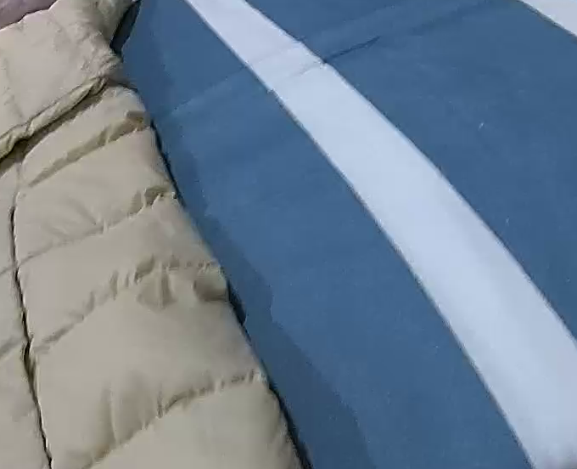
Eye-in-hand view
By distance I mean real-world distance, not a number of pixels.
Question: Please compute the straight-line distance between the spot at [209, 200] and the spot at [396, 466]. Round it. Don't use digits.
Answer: thirteen centimetres

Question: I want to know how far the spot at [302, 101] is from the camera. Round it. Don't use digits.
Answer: twenty-three centimetres

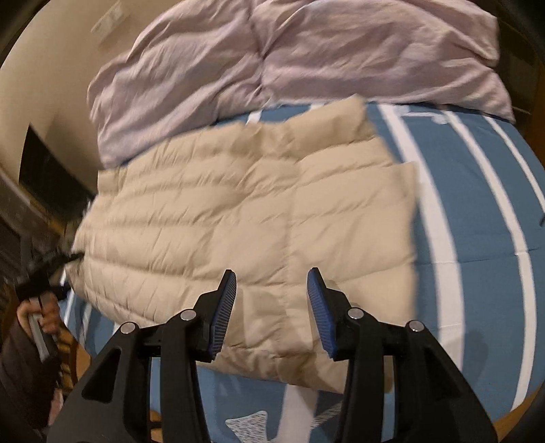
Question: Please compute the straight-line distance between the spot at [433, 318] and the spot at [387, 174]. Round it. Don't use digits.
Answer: thirteen centimetres

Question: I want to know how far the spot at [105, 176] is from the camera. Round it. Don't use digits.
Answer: thirty-one centimetres

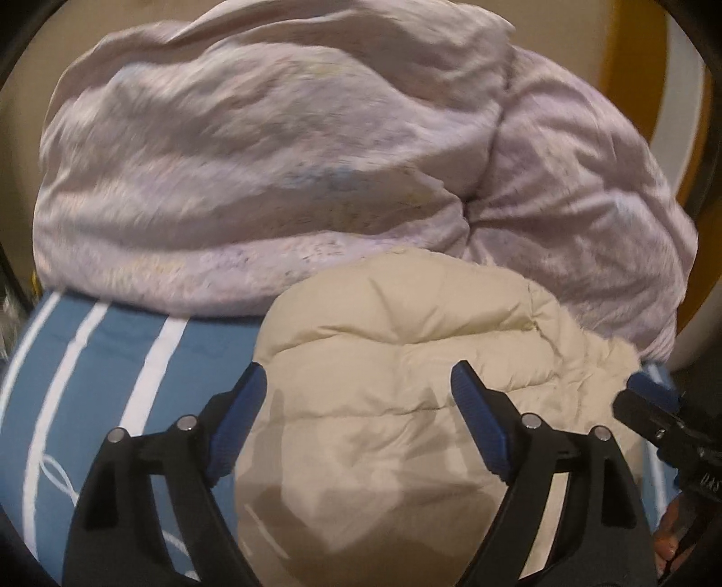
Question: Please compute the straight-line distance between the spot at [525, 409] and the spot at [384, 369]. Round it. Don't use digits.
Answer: ten centimetres

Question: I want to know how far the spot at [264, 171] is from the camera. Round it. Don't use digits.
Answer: twenty centimetres

